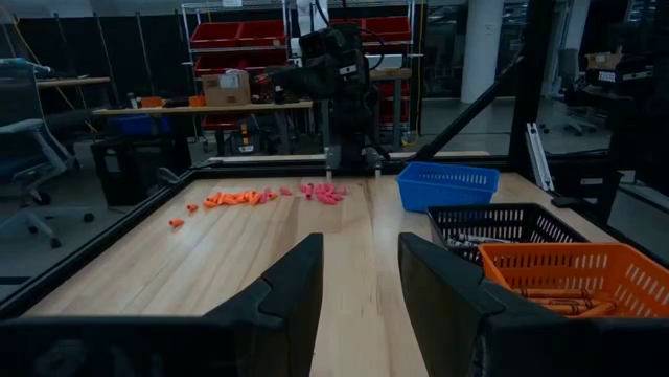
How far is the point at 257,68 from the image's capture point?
3.18 m

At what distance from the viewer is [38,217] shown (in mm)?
2359

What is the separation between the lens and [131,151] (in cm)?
267.0

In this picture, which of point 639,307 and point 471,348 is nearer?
point 471,348

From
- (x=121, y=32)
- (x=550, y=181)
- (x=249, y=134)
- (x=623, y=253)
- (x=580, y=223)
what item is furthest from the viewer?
(x=121, y=32)

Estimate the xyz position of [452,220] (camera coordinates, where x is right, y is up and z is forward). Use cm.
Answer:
(15.6, -3.9, 45.9)

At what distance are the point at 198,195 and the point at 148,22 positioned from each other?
168.85 inches

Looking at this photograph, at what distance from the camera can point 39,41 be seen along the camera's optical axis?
4.04m

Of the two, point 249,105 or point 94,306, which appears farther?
point 249,105

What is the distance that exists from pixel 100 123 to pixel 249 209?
149.00 inches

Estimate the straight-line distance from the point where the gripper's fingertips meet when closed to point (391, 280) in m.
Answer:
0.31

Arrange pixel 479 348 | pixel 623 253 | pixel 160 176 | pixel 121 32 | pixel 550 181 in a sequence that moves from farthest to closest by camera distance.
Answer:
pixel 121 32
pixel 160 176
pixel 550 181
pixel 623 253
pixel 479 348

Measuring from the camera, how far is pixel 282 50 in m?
3.44

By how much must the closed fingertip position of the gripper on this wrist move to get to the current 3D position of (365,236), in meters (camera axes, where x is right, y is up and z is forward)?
(0.032, -0.046, 0.392)

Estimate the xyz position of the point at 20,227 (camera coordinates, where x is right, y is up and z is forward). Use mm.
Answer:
(-2281, -259, 2415)

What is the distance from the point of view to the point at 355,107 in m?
0.69

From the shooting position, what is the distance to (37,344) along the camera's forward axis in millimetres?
33

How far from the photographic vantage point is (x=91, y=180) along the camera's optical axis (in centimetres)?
343.6

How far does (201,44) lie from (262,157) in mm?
3264

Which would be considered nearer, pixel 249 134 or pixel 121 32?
pixel 249 134

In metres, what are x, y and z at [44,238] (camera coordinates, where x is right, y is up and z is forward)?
(-1.999, -0.317, 2.289)

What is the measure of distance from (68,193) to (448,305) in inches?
154.50

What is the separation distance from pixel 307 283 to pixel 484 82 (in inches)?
219.67

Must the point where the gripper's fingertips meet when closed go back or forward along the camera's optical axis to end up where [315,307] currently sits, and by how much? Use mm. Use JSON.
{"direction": "back", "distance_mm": 24}

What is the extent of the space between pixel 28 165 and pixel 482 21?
5.26 metres

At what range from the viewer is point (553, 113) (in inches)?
166.99

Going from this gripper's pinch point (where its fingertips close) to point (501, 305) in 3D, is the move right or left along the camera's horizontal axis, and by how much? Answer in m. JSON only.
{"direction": "right", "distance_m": 0.020}
